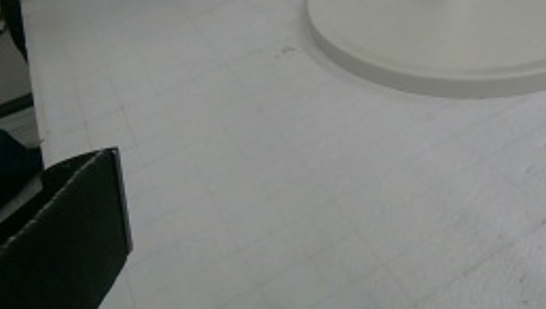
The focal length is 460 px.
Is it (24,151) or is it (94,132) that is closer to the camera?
(94,132)

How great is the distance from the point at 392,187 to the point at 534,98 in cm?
9.5

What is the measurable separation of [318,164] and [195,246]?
70 millimetres

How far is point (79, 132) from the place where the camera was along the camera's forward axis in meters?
0.282

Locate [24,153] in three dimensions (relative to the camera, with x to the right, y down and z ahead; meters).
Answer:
(-0.207, -0.001, 0.394)

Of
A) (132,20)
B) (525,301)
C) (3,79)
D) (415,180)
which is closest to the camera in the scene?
(525,301)

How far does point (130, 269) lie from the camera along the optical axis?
0.205m

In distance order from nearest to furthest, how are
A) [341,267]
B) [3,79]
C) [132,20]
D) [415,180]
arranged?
1. [341,267]
2. [415,180]
3. [132,20]
4. [3,79]

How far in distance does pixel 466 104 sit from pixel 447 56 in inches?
1.27

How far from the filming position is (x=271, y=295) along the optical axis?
183 mm

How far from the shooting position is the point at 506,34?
25.4 cm

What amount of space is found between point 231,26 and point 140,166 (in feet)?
0.457

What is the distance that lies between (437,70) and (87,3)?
1.042 ft

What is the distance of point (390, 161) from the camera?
21.9 cm

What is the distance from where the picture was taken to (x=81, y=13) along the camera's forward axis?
40.2 cm

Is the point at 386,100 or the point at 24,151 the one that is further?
the point at 24,151

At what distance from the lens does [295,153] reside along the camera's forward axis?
235 mm

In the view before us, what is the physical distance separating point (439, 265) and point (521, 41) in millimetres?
147

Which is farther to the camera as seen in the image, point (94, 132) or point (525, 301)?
point (94, 132)

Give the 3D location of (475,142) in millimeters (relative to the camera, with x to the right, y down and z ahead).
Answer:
(98, -6, 217)

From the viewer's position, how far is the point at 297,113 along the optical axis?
25.6 centimetres

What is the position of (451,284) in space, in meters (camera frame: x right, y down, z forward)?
(0.068, 0.049, 0.171)

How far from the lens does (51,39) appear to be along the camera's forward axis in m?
0.377
